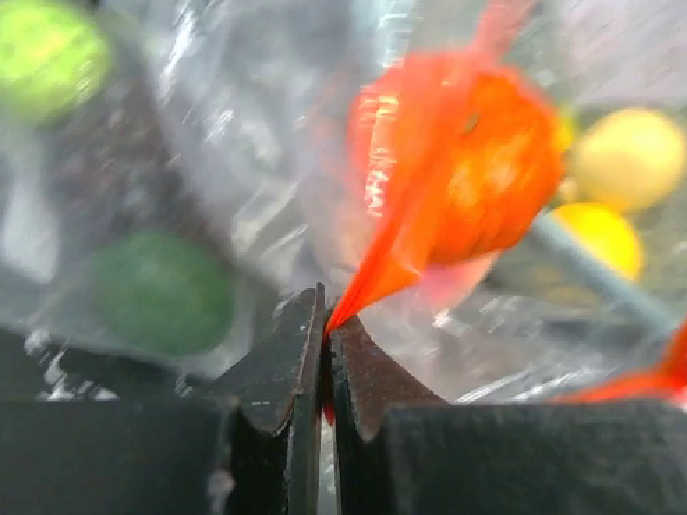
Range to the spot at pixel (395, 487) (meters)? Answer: 0.032 m
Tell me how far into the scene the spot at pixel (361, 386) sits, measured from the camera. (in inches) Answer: 3.3 in
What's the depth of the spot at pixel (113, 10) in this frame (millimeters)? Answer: 422 mm
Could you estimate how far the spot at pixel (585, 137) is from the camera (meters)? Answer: 0.395 m
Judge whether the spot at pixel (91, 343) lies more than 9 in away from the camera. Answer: Yes
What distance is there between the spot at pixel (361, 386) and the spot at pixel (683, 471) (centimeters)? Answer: 5.5 cm
